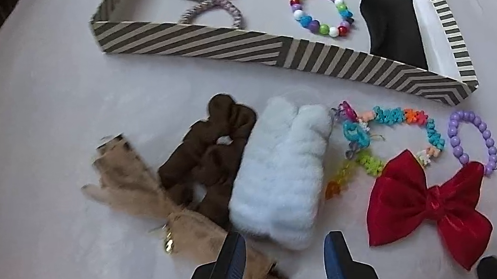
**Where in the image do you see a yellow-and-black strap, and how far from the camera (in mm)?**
Not visible.

**Locate a brown scrunchie with one point.**
(209, 155)

**Where in the image do you see a striped shallow box, and how far from the camera (in mm)?**
(209, 45), 192mm

